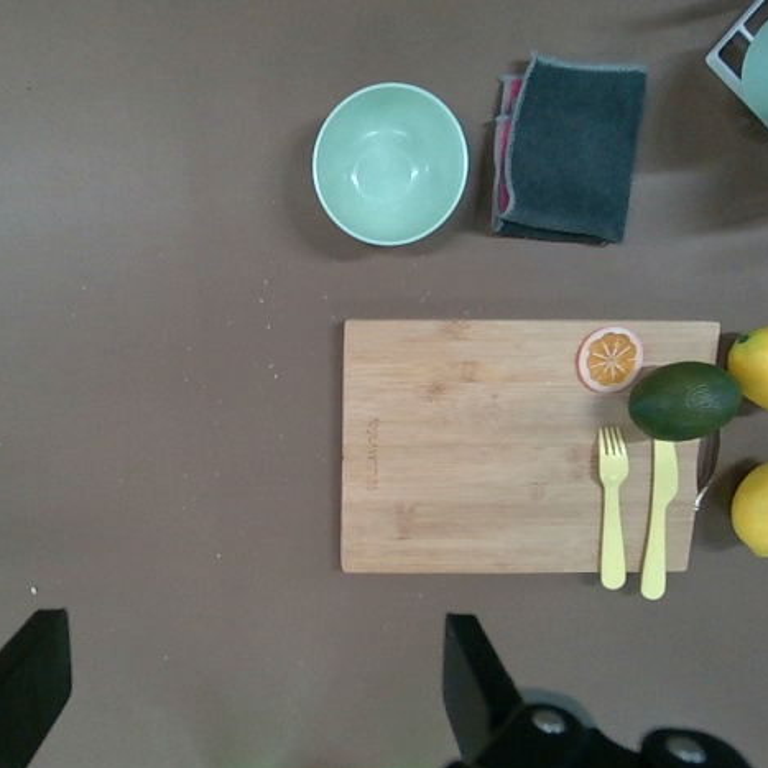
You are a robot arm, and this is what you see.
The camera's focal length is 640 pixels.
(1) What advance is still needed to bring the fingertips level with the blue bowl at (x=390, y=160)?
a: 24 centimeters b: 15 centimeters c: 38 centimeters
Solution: c: 38 centimeters
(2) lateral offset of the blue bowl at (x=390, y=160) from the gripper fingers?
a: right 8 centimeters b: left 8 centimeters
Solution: a: right 8 centimeters
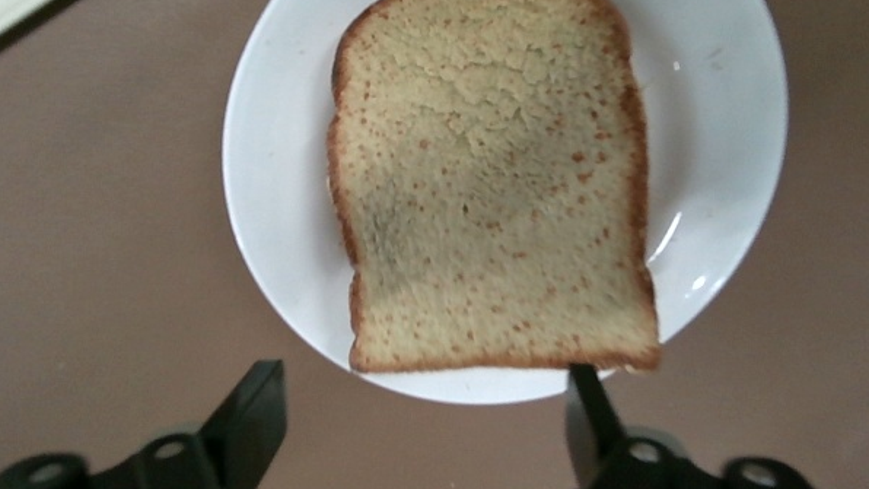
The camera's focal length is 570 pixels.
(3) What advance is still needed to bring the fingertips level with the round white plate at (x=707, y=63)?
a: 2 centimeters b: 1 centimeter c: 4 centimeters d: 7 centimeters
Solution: d: 7 centimeters
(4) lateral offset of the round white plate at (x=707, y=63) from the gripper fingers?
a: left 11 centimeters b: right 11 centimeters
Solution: b: right 11 centimeters
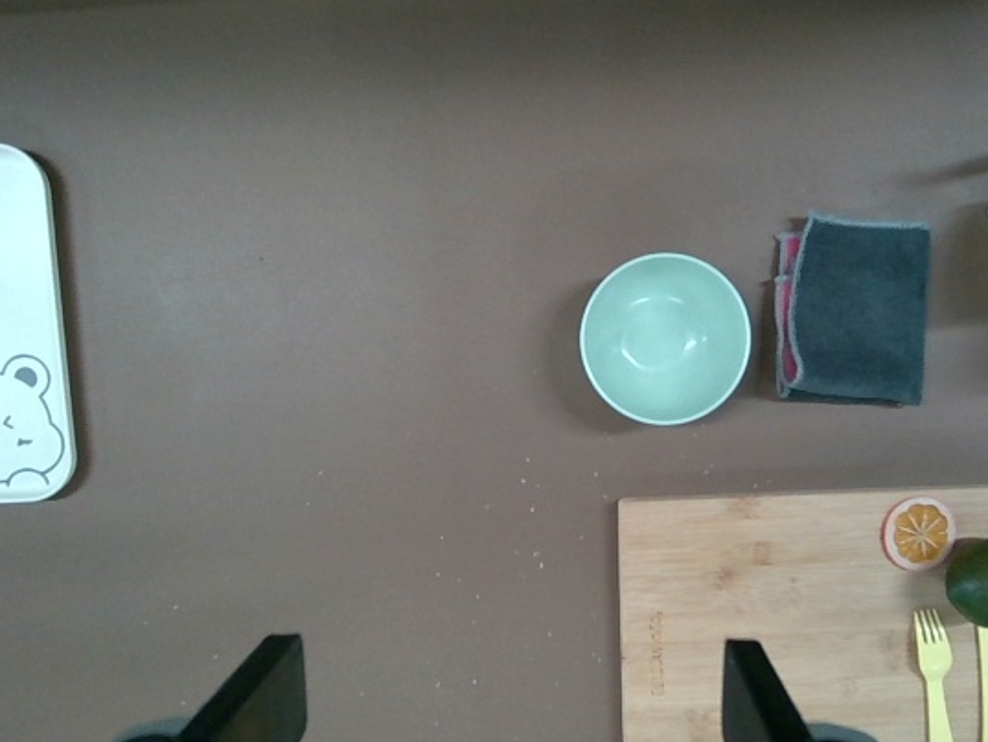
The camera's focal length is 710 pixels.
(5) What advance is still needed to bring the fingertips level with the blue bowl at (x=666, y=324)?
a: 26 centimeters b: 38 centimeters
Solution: b: 38 centimeters
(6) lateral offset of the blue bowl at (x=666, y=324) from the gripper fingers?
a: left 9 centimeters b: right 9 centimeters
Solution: b: right 9 centimeters
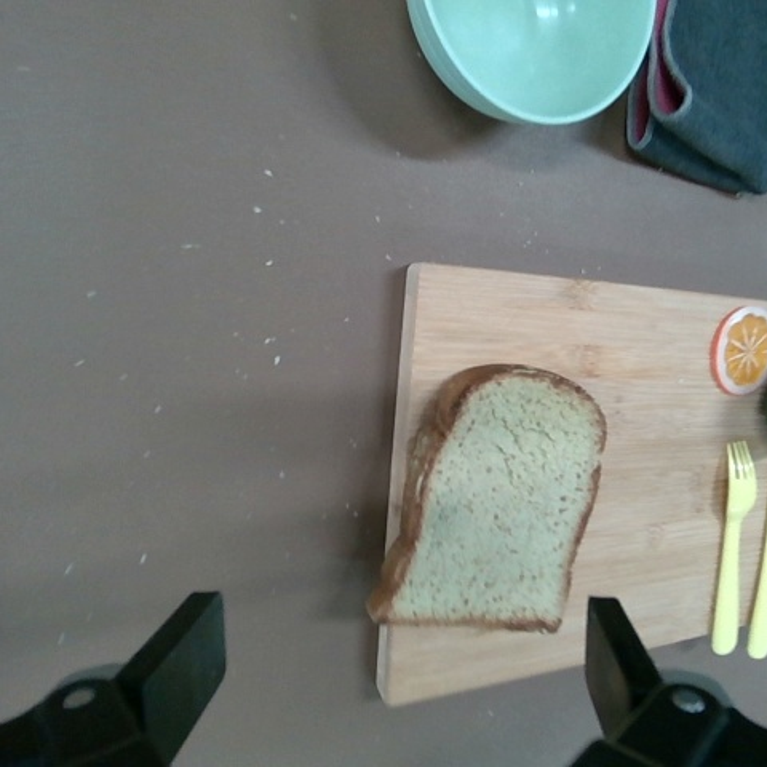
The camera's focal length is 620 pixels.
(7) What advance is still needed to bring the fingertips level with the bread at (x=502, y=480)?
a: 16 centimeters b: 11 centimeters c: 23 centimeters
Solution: a: 16 centimeters
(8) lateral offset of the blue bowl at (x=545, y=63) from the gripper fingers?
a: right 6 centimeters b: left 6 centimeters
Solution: a: right 6 centimeters
